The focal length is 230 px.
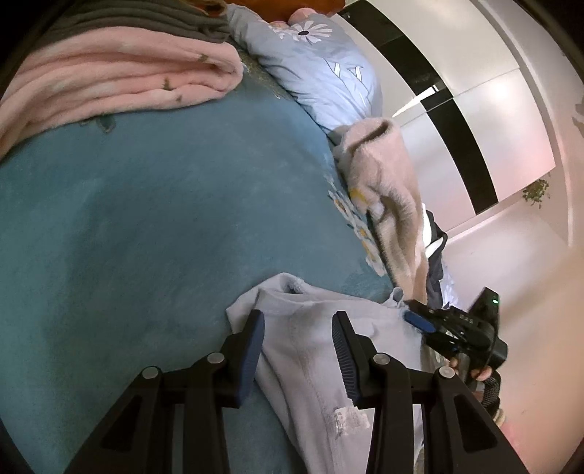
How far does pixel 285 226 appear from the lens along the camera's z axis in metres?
0.20

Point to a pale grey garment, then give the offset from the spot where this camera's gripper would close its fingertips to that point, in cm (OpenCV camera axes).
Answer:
(313, 368), offset (1.2, 4.0, 0.1)

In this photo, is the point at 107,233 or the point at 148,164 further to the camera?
the point at 148,164

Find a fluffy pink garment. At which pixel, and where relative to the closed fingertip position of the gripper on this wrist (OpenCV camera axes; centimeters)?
[390,190], offset (15.8, -14.2, 20.5)

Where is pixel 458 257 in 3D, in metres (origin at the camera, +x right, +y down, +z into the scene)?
(1.992, 0.034, 2.201)

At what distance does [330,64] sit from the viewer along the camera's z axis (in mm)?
599

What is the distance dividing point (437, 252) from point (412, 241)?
328 millimetres

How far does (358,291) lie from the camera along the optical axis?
254 mm

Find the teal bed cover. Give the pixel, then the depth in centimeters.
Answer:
[145, 237], 9.4 centimeters

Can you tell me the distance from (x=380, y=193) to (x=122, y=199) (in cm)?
36.4

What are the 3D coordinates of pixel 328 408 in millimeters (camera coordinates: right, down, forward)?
(22, 102, 122)

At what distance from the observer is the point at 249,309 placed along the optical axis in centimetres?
12.3

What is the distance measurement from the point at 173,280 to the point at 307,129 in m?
0.42

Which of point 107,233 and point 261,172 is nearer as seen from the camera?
point 107,233

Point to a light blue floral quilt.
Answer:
(321, 61)

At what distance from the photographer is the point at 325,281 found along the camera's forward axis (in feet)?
0.68

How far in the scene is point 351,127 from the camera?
1.313 ft

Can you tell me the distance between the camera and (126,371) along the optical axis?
2.41 inches

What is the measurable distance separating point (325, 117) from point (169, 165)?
489 mm

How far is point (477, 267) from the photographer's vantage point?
2.01 m

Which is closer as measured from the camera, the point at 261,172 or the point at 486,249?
the point at 261,172
